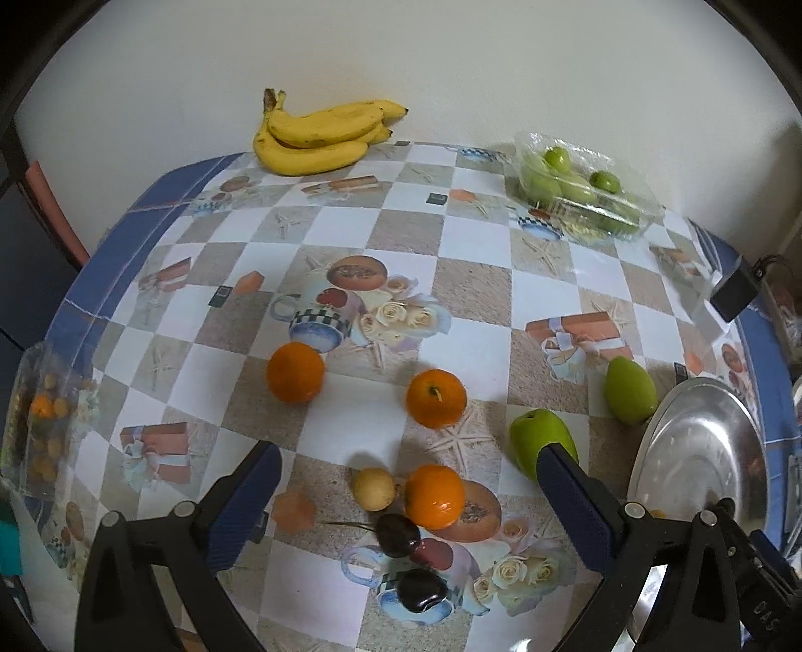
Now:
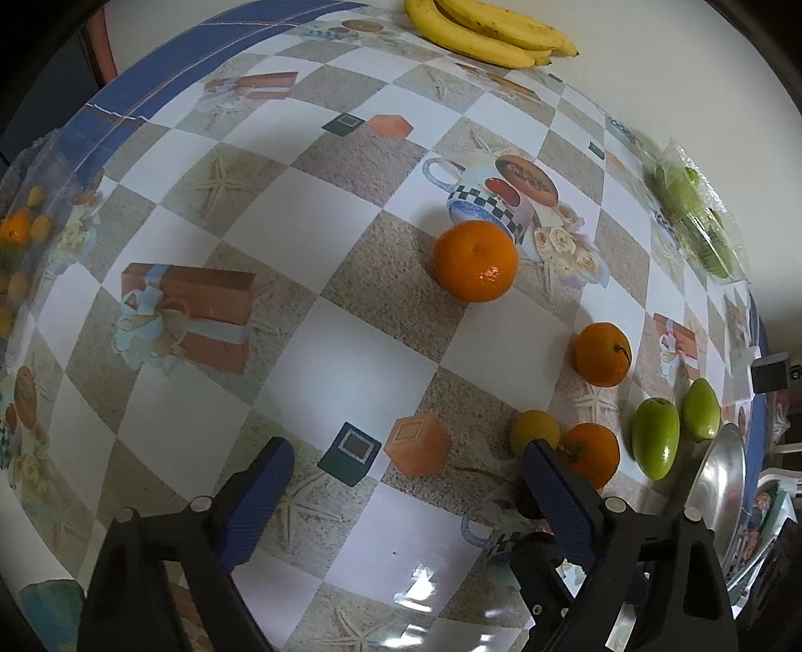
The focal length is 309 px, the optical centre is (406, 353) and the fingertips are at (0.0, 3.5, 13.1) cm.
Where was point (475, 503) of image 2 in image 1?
[347, 549]
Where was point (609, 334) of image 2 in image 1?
[423, 381]
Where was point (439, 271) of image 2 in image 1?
[275, 390]
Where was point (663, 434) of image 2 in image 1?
[533, 447]
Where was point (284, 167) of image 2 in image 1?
[191, 344]
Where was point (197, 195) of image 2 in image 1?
[149, 377]
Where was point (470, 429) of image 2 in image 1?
[328, 494]
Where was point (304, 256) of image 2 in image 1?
[209, 404]
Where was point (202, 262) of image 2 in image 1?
[160, 421]
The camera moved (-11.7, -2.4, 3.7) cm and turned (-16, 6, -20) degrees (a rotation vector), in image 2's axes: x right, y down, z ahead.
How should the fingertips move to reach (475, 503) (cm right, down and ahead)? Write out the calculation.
In image 1: (347, 549)
Lens distortion: too large to triangulate
Depth by eye ≈ 13.7 cm
Right of the camera ≈ 3.4 cm
Down from the camera ≈ 7.4 cm
Offset = (right, down, depth) - fingertips = (3.4, 7.4, 13.7) - (0.0, 3.5, 13.1) = (3.4, 3.9, 0.6) cm
If I closed now, would that point be between the fingertips? no
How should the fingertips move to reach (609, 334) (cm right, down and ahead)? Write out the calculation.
In image 1: (423, 381)
Lens distortion: too large to triangulate
Depth by eye ≈ 14.2 cm
Right of the camera ≈ 11.1 cm
Down from the camera ≈ -1.0 cm
Offset = (right, down, depth) - fingertips = (11.1, -1.0, 14.2) - (0.0, 3.5, 13.1) = (11.1, -4.5, 1.1) cm
If I closed now, would that point be between the fingertips? no
